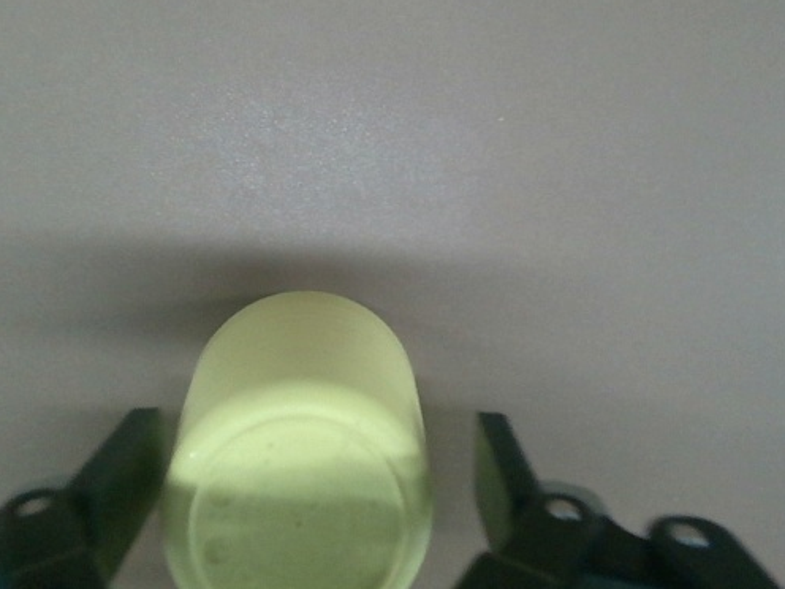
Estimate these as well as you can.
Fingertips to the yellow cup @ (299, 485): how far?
41 millimeters from the fingertips.
